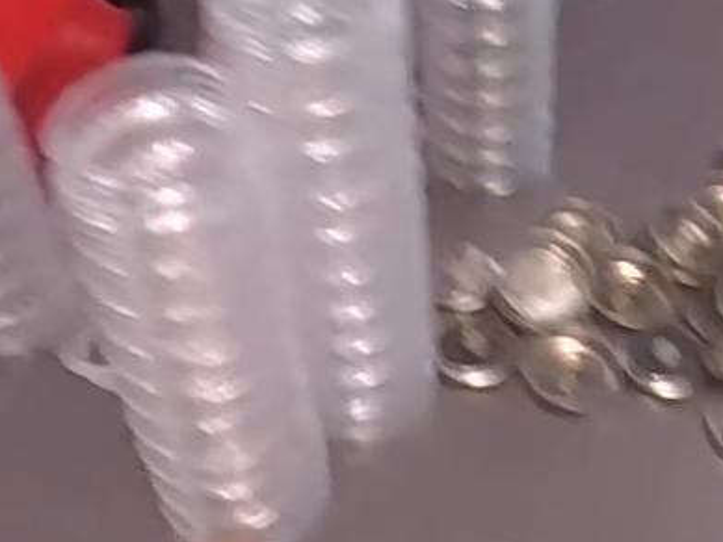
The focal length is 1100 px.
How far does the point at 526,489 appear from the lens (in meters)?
0.487

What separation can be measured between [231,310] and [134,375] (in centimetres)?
5.3

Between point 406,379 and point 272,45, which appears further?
point 406,379

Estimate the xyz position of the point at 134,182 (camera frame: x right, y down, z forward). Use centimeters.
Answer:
(-6.9, -2.7, 34.2)

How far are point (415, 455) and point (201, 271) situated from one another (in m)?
0.178

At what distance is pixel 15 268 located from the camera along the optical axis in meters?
0.497

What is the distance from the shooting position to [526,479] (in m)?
0.489

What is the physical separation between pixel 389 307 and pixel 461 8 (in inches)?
7.00

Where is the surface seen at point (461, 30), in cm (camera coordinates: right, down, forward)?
(5.1, -12.3, 55.3)

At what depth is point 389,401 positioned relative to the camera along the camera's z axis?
0.482 m

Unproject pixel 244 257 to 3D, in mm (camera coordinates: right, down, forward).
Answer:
(-38, -5, 361)

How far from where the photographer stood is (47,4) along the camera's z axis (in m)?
0.519

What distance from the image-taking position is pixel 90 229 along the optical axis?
1.145 feet

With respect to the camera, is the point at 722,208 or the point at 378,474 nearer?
the point at 378,474

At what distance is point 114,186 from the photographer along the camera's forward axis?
34.0 centimetres

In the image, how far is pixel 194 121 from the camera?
347 millimetres

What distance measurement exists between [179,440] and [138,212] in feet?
0.347

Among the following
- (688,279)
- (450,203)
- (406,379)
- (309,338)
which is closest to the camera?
(309,338)

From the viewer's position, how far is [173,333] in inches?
14.75

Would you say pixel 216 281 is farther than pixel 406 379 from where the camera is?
No

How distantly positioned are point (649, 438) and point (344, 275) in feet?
0.556

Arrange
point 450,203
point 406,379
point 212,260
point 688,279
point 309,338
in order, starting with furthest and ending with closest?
point 450,203 → point 688,279 → point 406,379 → point 309,338 → point 212,260

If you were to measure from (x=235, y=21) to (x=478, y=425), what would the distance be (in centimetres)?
22.8
